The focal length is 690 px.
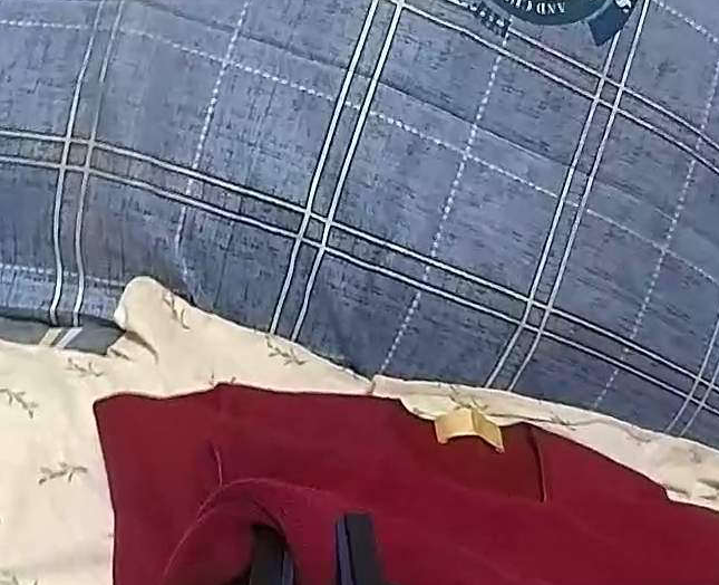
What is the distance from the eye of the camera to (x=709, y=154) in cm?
43.2

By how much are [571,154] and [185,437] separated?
0.295 metres

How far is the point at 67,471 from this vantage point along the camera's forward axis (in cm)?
28.9

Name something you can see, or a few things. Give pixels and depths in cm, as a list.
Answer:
- dark red knit garment (527, 546): 33.3 cm
- big blue plaid quilt (360, 99): 39.0 cm

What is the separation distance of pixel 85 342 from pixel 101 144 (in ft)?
0.381

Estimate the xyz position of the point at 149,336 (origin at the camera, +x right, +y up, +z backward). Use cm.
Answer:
(-11.9, -2.4, -37.7)

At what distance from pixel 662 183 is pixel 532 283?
0.390 ft

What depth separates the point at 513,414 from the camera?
438 millimetres

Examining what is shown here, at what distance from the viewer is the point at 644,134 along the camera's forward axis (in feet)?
1.391

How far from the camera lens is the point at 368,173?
396mm

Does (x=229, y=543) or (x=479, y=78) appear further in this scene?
(x=479, y=78)

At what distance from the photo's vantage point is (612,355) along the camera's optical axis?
17.67 inches

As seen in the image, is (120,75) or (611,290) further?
(611,290)

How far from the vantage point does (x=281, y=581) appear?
0.315ft

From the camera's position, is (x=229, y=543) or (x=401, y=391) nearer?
(x=229, y=543)

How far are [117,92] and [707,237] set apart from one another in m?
0.398

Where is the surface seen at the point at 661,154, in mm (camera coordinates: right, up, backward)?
(205, 96, -428)

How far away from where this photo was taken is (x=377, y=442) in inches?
14.08
